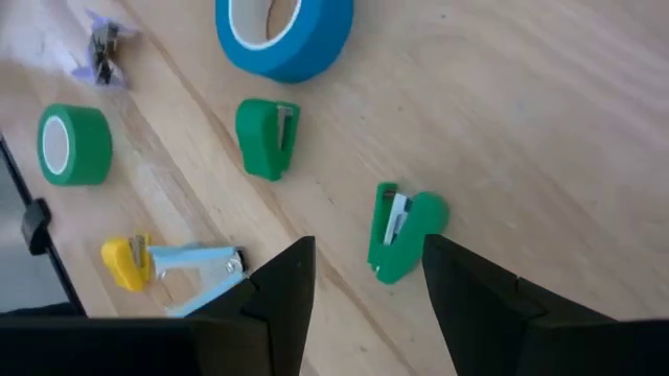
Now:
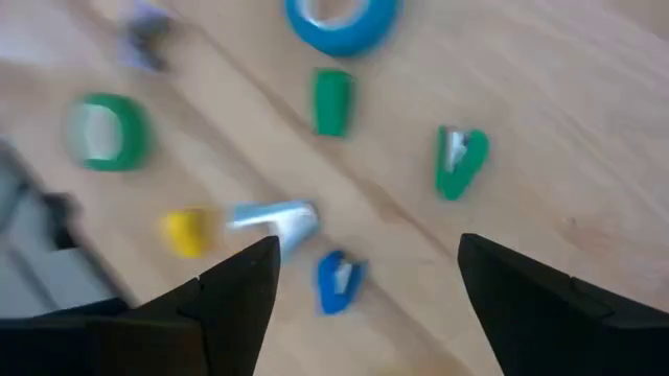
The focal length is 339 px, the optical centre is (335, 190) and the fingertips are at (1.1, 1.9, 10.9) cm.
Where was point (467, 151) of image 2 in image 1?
[409, 222]
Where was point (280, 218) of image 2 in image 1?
[205, 266]
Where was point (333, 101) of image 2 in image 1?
[261, 137]
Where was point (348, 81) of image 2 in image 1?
[290, 114]
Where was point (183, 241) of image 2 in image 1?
[122, 272]
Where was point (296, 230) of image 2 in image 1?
[219, 281]
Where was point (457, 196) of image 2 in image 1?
[395, 281]
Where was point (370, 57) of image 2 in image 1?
[316, 86]
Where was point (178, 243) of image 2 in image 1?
[119, 273]
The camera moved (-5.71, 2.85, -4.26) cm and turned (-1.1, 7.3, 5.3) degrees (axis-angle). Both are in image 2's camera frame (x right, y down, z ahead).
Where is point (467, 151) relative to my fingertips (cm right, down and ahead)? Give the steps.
Same point in image 1: (409, 222)
Lens distortion: small
Corrected for the turn = (409, 222) rotated by (1.1, -7.3, -5.3) degrees = (367, 210)
Shift in x = 367 - 467 = -100 px
Pixels from centre = 367 - 335 = 32 px
Depth = (focal length * move right - pixels from centre * move ahead) / shift = (339 * (-5.71) - 32 * (-4.26)) / (-100) = (-1935.69 - (-136.32)) / (-100) = -1799.37 / (-100) = 18.0 cm
Right of the camera = (x - centre x) * depth / focal length = (467 - 335) * 18.0 / 339 = 7.0 cm
Down from the camera = (y - centre y) * depth / focal length = (151 - 190) * 18.0 / 339 = -2.1 cm
From the fingertips = (right, down, depth) - fingertips = (7.0, -2.1, 18.0) - (1.1, 1.9, 10.9) = (5.9, -4.0, 7.1) cm
Between the fingers? no
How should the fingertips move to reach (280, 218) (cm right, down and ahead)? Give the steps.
Same point in image 1: (205, 266)
Lens distortion: small
Corrected for the turn = (205, 266) rotated by (1.1, -7.3, -5.3) degrees = (161, 278)
Shift in x = 161 - 280 = -119 px
Pixels from centre = 161 - 335 = -174 px
Depth = (focal length * move right - pixels from centre * move ahead) / shift = (339 * (-5.71) - (-174) * (-4.26)) / (-119) = (-1935.69 - 741.24) / (-119) = -2676.93 / (-119) = 22.5 cm
Right of the camera = (x - centre x) * depth / focal length = (280 - 335) * 22.5 / 339 = -3.7 cm
Down from the camera = (y - centre y) * depth / focal length = (218 - 190) * 22.5 / 339 = 1.9 cm
From the fingertips = (right, down, depth) - fingertips = (-3.7, 1.9, 22.5) - (1.1, 1.9, 10.9) = (-4.8, 0.0, 11.6) cm
Between the fingers? no
